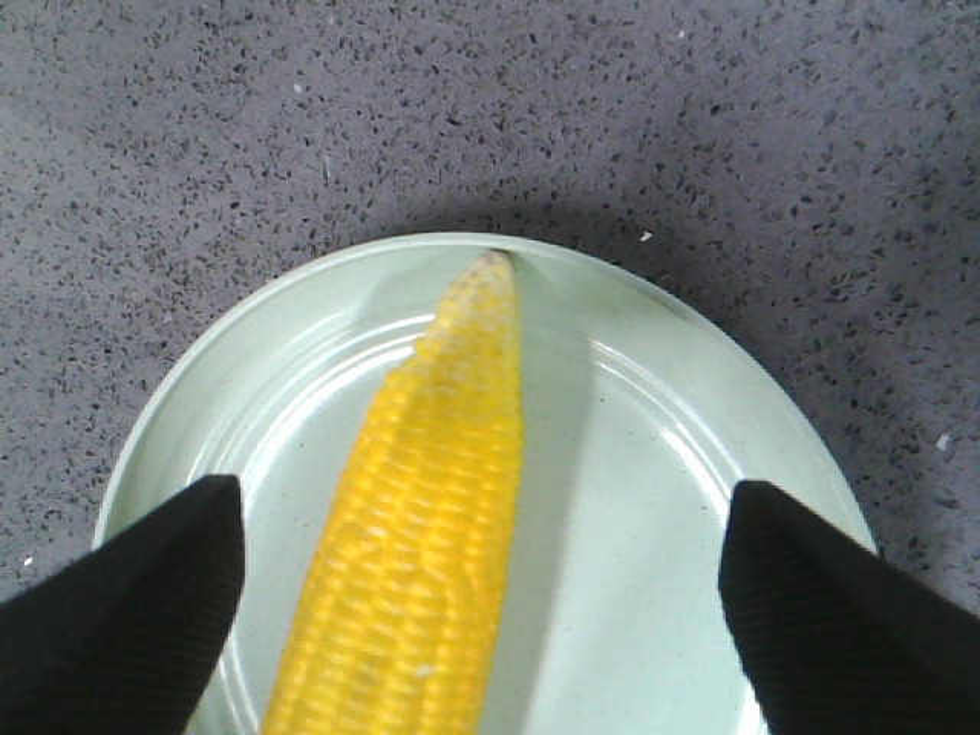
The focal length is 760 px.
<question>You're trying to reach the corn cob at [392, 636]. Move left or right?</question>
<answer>Pretty sure it's left.</answer>
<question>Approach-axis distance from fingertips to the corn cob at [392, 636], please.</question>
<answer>Still 0.023 meters.</answer>
